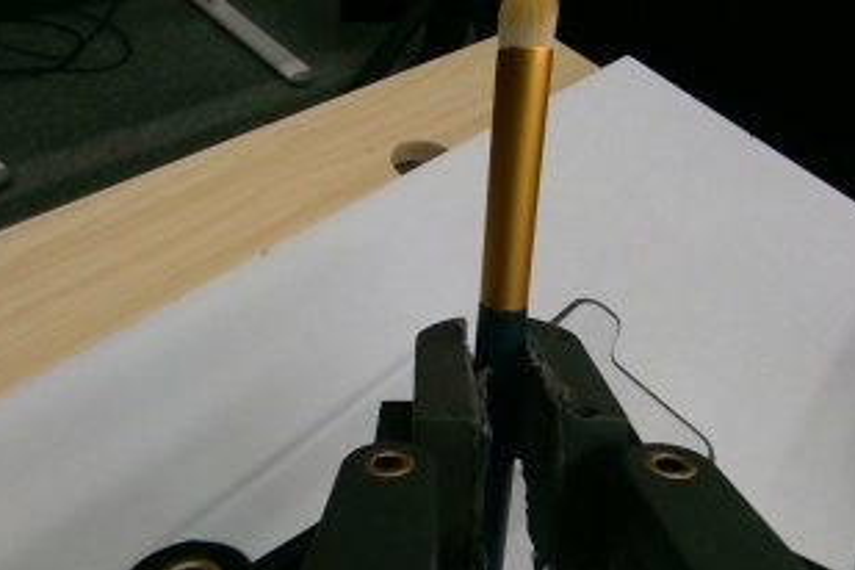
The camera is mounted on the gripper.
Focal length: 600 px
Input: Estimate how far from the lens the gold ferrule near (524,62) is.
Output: Depth: 8.5 centimetres.
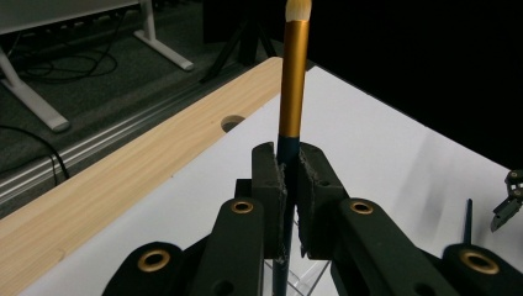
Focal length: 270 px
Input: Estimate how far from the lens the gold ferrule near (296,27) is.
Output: Depth: 8.6 centimetres.
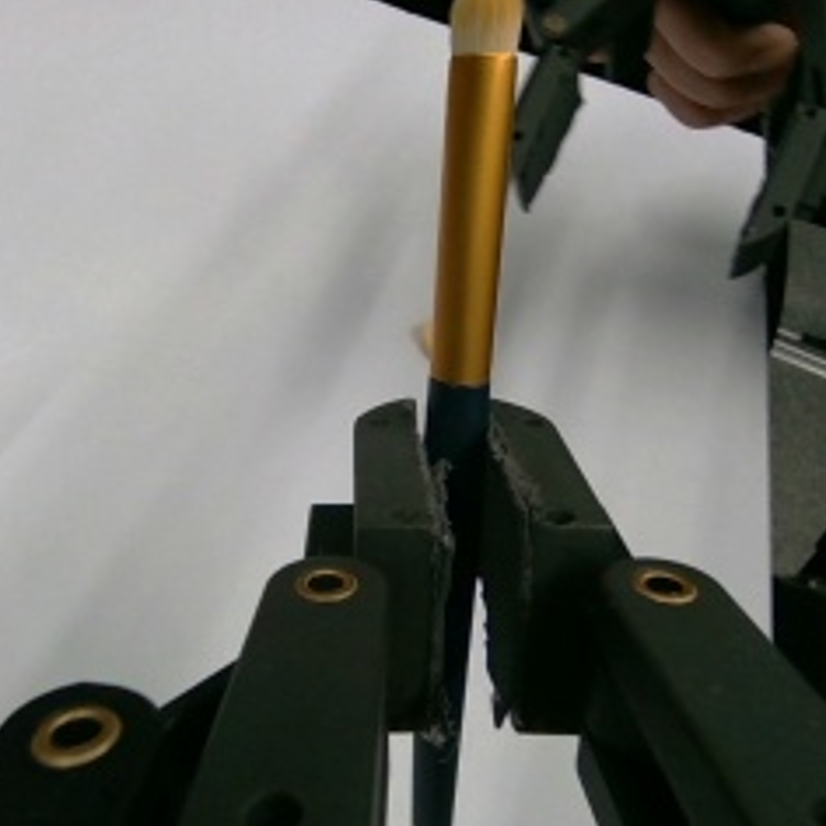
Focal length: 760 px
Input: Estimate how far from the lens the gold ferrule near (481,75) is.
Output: Depth: 8.6 centimetres.
